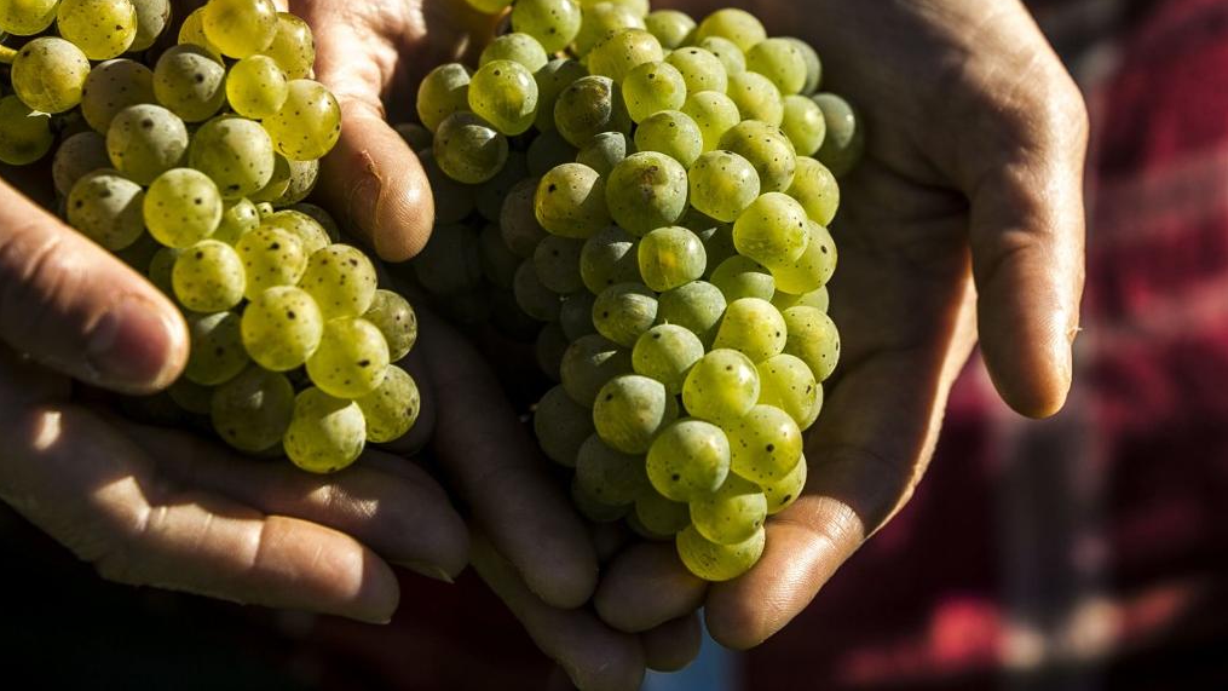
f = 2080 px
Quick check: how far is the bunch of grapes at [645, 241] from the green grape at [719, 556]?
5.7 centimeters
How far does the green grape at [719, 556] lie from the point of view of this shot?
36.2 centimeters
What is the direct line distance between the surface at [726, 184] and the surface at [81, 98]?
11.7 centimeters
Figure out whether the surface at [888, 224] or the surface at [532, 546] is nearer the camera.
the surface at [532, 546]
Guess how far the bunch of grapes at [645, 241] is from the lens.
37.3 centimeters
